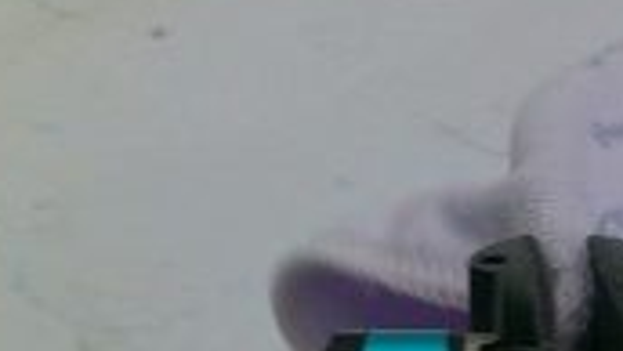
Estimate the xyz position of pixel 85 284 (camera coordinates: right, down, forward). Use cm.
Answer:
(-6.0, 3.1, 23.1)

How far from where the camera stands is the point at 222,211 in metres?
0.248

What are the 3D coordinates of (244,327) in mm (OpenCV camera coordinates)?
(-17, 41, 217)

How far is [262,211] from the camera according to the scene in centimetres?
24.7

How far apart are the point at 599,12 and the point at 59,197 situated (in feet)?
0.707

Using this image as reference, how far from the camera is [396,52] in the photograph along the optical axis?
303mm

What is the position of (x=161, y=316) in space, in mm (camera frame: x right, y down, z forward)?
(-39, 38, 222)

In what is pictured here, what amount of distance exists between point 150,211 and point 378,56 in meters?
0.105

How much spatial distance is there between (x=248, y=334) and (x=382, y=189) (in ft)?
0.216

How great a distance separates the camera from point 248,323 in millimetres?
218

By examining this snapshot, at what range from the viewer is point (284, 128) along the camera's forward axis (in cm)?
27.4

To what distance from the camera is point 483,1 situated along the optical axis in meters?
0.326

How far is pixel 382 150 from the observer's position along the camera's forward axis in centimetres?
26.5

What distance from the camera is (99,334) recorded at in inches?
8.60

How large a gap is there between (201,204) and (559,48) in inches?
5.90

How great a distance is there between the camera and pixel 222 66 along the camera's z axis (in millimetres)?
300

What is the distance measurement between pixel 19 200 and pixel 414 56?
0.465ft
